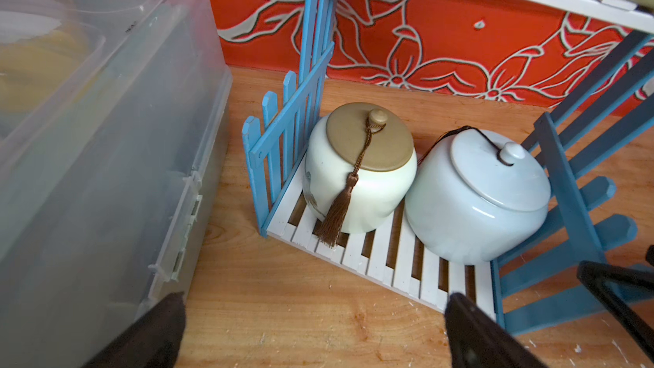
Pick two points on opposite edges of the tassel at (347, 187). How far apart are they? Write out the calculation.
Real size: about 14.9 cm
Edges: (324, 242), (382, 110)
Size in the image = sqrt((382 - 324)^2 + (242 - 110)^2) = 144 px
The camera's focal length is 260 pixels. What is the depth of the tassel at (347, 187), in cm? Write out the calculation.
Depth = focal length * real size / size in the image = 260 * 14.9 / 144 = 26.9 cm
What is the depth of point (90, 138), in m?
0.144
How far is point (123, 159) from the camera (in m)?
0.169
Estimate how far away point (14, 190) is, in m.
0.110
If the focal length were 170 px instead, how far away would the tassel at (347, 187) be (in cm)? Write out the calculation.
Depth = focal length * real size / size in the image = 170 * 14.9 / 144 = 17.6 cm
